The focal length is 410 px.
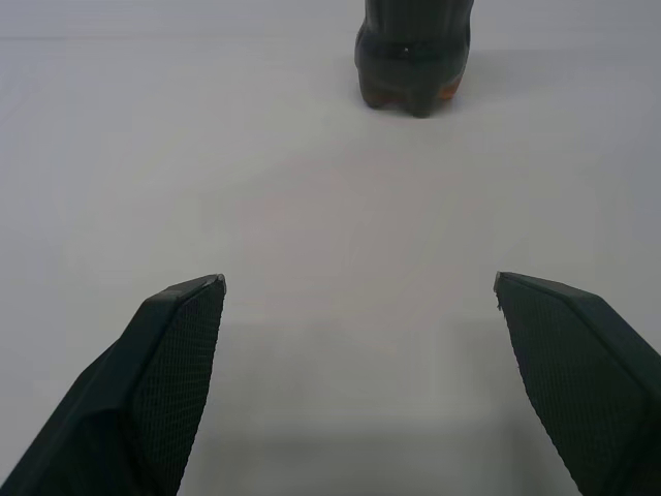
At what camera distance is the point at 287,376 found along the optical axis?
4.45 inches

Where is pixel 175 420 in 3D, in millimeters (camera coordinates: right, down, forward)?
(-27, 30, 69)

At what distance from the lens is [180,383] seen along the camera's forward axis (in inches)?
2.84

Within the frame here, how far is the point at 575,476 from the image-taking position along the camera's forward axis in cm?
7.0

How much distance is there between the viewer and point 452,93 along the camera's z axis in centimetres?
21.4

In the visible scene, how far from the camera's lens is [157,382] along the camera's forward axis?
0.211 ft

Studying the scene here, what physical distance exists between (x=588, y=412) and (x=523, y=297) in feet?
0.088

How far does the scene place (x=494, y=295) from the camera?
0.134m

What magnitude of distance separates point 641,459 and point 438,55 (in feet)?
0.590

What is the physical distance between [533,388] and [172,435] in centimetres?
7.2

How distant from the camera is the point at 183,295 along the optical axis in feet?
0.254

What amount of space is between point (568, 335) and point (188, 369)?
7.1cm

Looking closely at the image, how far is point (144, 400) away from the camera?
60 mm

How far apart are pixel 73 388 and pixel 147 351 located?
1.1 cm

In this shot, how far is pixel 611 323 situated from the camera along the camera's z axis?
0.068 metres

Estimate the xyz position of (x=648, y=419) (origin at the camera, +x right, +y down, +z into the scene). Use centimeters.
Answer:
(4.5, 2.4, 5.7)

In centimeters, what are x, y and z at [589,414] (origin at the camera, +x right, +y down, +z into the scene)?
(4.4, 2.8, 6.7)
